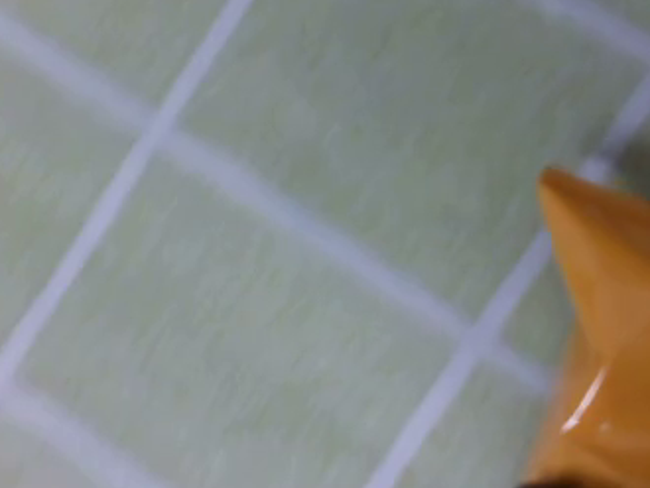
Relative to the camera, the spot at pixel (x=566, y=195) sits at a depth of 12.5 centimetres.
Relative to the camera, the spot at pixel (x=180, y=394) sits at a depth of 15.6 centimetres.
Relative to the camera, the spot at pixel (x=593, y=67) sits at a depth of 14.9 centimetres.
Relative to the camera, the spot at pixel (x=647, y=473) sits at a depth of 11.4 centimetres.
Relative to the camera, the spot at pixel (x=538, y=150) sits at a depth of 14.9 centimetres.
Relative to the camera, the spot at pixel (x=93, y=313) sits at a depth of 15.9 centimetres.
